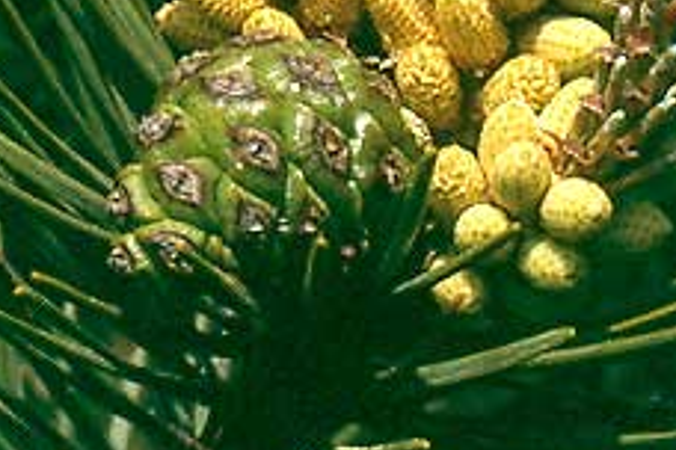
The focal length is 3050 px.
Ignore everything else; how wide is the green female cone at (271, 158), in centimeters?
2 cm

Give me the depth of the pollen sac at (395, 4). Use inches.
10 in

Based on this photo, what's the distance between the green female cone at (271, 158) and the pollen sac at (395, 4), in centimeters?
2 cm

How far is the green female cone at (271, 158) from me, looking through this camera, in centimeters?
25 cm

